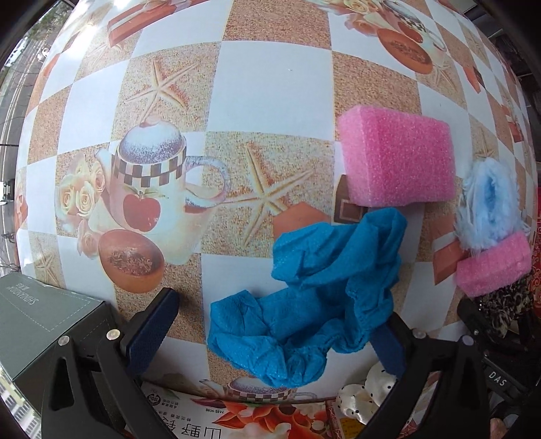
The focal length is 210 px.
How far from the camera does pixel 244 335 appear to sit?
0.295 ft

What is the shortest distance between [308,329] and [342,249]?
4.2cm

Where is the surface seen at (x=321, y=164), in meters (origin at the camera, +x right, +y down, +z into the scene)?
(0.028, -0.033, 0.097)

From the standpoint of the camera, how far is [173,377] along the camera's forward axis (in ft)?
0.399

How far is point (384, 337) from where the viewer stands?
72 millimetres

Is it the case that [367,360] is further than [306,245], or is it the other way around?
[367,360]

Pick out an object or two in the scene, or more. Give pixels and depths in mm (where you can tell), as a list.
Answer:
- crumpled blue cloth [311,294]: 90 mm
- white dotted bow [358,395]: 96 mm
- printed packet [237,419]
- grey box [44,324]
- patterned tablecloth [271,78]: 88 mm
- bigger pink sponge [396,159]: 76 mm

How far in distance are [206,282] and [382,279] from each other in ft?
0.285

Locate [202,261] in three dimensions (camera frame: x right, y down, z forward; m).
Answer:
(-0.033, 0.016, 0.105)

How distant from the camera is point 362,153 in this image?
77mm

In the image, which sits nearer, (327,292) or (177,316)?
(327,292)

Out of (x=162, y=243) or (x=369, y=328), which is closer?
(x=369, y=328)

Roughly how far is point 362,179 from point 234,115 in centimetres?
6.9

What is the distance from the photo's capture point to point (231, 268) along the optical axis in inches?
4.15

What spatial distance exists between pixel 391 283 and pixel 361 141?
0.205ft

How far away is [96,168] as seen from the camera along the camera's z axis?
0.094 m

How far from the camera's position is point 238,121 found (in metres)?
0.093

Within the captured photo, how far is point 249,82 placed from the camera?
0.088 meters
